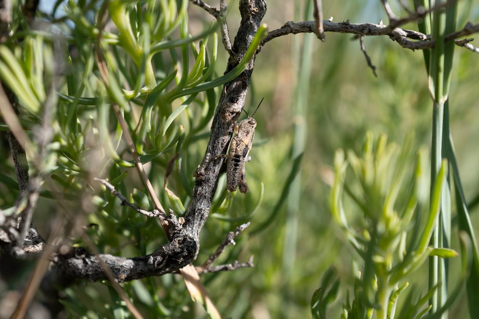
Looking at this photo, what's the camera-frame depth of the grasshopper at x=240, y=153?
The camera is separated from the grasshopper at x=240, y=153 by 15.3 centimetres.
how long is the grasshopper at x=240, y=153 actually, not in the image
In the real world, the longest dimension of the grasshopper at x=240, y=153 is about 2.8 centimetres.
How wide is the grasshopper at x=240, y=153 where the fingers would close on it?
Side to side, the width of the grasshopper at x=240, y=153 is about 0.8 centimetres.
